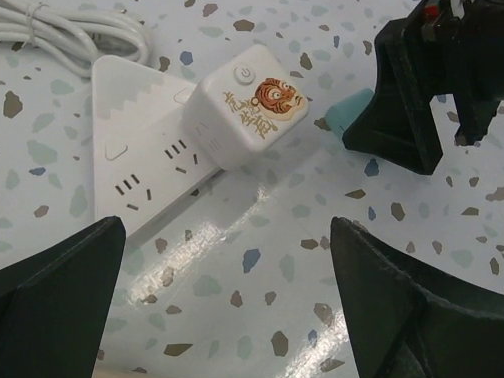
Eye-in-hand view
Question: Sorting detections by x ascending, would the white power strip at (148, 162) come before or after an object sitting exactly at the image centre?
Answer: before

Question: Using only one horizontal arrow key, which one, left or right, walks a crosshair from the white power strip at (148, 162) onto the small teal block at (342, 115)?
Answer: right

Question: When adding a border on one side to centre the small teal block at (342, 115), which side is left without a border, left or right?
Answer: left

